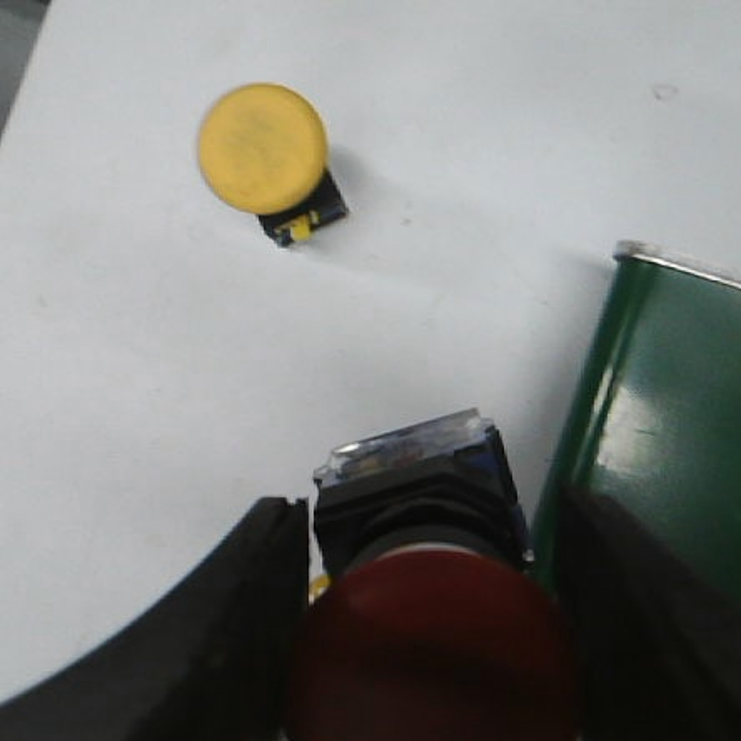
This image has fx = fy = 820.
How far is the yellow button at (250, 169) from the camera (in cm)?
24.3
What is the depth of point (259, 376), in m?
0.315
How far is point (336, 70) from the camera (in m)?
0.314
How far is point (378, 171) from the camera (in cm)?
31.4
